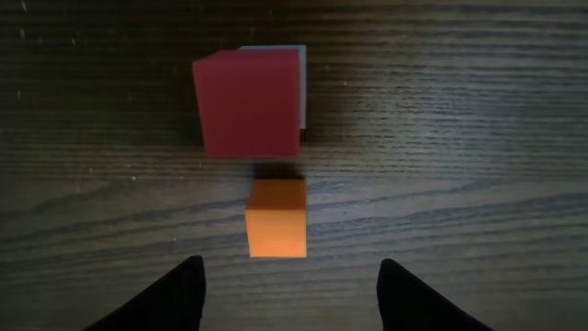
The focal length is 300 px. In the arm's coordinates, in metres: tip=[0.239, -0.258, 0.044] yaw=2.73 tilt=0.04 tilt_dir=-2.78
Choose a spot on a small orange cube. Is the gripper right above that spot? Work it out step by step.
Small orange cube: pixel (277, 218)
Going straight down, the gripper lands at: (290, 219)
Gap right in the picture ≈ -0.006 m
Gap up in the picture ≈ 0.001 m
Picture right, in the arm's axes = (cos(yaw), sin(yaw)) = (cos(2.73), sin(2.73)) = (-0.916, 0.400)
Picture up, in the arm's axes = (-sin(yaw), cos(yaw)) = (-0.400, -0.916)
Move = gap right × picture right + gap up × picture up = -0.006 × (-0.916, 0.400) + 0.001 × (-0.400, -0.916) = (0.005, -0.003) m
Target = tip + move = (0.239, -0.258) + (0.005, -0.003) = (0.244, -0.261) m
Distance to move = √(0.005² + (-0.003)²) = 0.006 m
Lined up (within 0.02 m)? 0.006 < 0.02, so yes
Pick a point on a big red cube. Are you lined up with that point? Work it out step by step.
Big red cube: pixel (250, 103)
Going straight down, the gripper lands at: (290, 219)
Gap right in the picture ≈ -0.009 m
Gap up in the picture ≈ 0.055 m
Picture right, in the arm's axes = (cos(yaw), sin(yaw)) = (cos(2.73), sin(2.73)) = (-0.916, 0.400)
Picture up, in the arm's axes = (-sin(yaw), cos(yaw)) = (-0.400, -0.916)
Move = gap right × picture right + gap up × picture up = -0.009 × (-0.916, 0.400) + 0.055 × (-0.400, -0.916) = (-0.014, -0.054) m
Target = tip + move = (0.239, -0.258) + (-0.014, -0.054) = (0.225, -0.312) m
Distance to move = √((-0.014)² + (-0.054)²) = 0.056 m
Lined up (within 0.02 m)? 0.056 ≥ 0.02, so no
